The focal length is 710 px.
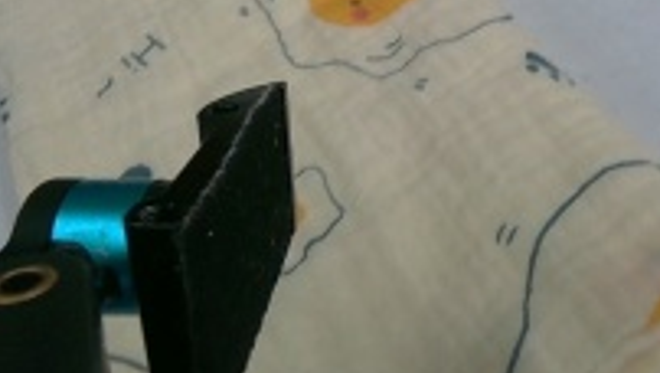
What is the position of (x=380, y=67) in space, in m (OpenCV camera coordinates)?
(0.014, -0.032, 0.189)

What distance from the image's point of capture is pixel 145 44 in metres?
0.236

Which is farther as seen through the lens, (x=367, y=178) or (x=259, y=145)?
(x=367, y=178)

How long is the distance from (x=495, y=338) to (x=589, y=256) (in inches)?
1.05

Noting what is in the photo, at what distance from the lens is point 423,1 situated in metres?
0.191

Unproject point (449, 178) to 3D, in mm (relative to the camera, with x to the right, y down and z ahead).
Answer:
(30, -2, 173)

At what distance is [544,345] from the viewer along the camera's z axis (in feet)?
0.476

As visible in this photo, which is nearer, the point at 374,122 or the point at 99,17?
the point at 374,122

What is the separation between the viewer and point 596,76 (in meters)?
0.184

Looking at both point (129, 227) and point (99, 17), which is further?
point (99, 17)

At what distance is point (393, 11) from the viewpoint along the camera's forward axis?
0.638ft

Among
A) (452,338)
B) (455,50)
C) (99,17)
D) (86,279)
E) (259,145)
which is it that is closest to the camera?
(86,279)

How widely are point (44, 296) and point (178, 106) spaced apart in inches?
6.18

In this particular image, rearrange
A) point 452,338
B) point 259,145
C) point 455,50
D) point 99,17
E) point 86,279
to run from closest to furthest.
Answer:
1. point 86,279
2. point 259,145
3. point 452,338
4. point 455,50
5. point 99,17

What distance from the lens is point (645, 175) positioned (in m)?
0.148

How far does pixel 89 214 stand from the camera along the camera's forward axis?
0.080m

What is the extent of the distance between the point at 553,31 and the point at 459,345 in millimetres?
95

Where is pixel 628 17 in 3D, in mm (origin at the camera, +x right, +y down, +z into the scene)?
(86, -48, 190)

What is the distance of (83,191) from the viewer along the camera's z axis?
0.274 feet

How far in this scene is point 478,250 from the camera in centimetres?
16.2

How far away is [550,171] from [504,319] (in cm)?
3.4

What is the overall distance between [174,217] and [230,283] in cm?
1.2
